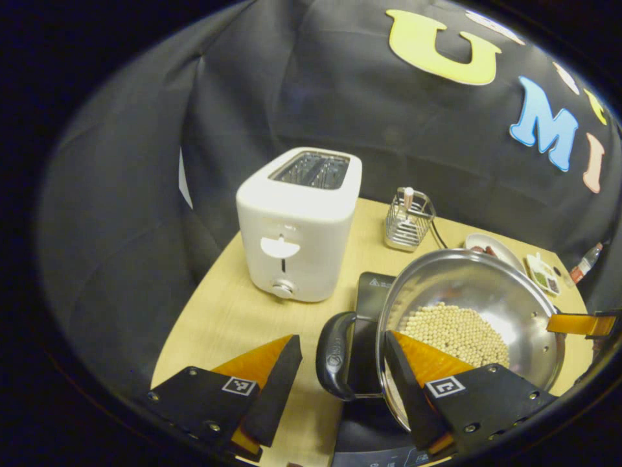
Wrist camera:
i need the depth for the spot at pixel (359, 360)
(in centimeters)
approx. 16.8 cm
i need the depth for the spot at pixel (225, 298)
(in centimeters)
approx. 26.8 cm
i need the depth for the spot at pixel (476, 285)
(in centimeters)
approx. 20.0 cm
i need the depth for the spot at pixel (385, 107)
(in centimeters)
approx. 38.8 cm
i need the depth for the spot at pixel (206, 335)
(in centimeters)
approx. 21.7 cm
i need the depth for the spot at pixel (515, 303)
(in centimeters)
approx. 16.5 cm
